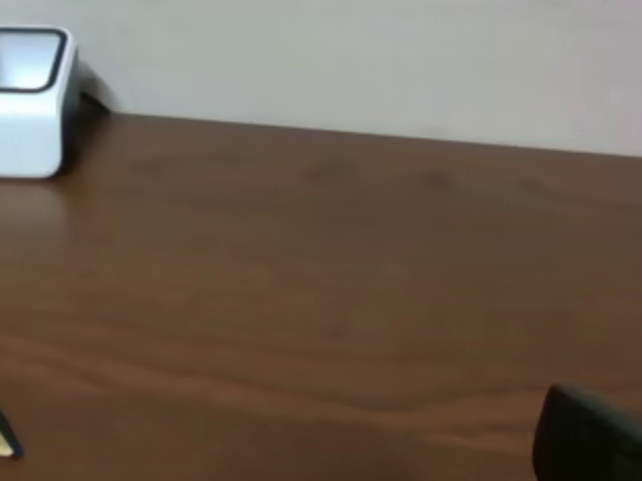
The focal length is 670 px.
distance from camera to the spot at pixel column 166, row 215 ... 0.45 meters
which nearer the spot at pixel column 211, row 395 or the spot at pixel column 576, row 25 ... the spot at pixel column 211, row 395
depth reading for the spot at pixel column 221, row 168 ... 0.52 meters
